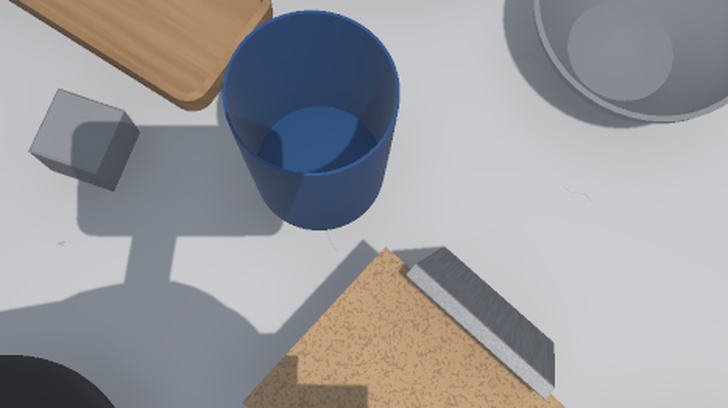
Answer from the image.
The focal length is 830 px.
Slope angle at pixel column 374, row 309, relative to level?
0°

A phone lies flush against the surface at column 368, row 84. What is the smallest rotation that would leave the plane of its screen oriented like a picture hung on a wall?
1°

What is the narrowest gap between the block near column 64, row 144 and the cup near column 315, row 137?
5.8 cm

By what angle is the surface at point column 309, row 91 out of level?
89°

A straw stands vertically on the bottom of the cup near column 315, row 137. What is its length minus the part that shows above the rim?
10.0 cm

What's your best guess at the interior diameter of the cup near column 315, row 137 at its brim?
6.5 cm

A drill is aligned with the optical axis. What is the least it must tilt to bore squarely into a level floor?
14°

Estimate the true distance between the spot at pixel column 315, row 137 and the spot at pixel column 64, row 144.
11.8 cm

